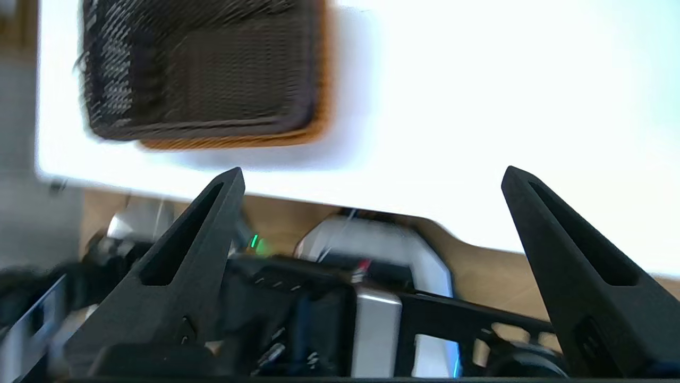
Tell me how far into the scene pixel (391,135) sits, measured from the camera.
17.2 inches
what is distance of pixel (584,158) to the camera
15.9 inches
Find the depth of pixel (658,234).
15.6 inches
Find the distance between pixel (571,141) and the camera.
15.9 inches
Estimate how far from the lens pixel (500,61) is.
16.1 inches
distance camera pixel (350,27)
17.4 inches
Distance of pixel (476,42) from camera < 30 inches?
yes
